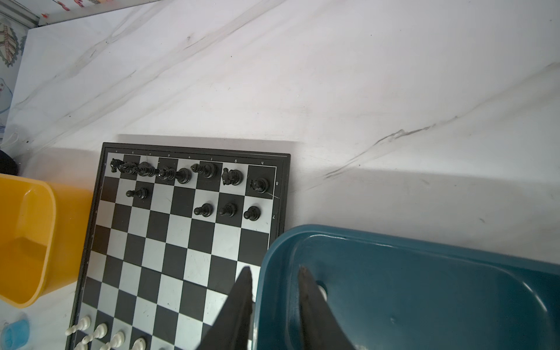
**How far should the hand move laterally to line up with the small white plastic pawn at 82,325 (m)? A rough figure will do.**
From here, 0.27 meters to the left.

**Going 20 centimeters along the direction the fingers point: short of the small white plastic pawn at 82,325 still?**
no

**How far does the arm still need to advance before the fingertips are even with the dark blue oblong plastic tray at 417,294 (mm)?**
The dark blue oblong plastic tray at 417,294 is 52 millimeters ahead.

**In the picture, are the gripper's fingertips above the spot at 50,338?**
Yes.

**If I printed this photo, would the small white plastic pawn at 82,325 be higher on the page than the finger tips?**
No.

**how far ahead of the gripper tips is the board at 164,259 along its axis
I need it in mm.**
Roughly 119 millimeters ahead of the tips.

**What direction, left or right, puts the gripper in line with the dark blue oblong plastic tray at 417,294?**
Right, I think.

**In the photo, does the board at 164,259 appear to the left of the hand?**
yes

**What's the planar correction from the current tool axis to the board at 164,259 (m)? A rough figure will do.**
In the tool frame, pointing the fingers straight at the board at 164,259 calls for a shift of 0.14 meters to the left and 0.13 meters down.

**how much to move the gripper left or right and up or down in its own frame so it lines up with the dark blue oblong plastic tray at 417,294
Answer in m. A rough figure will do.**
The sideways and vertical offset from the gripper's axis to the dark blue oblong plastic tray at 417,294 is 0.14 meters to the right and 0.10 meters down.

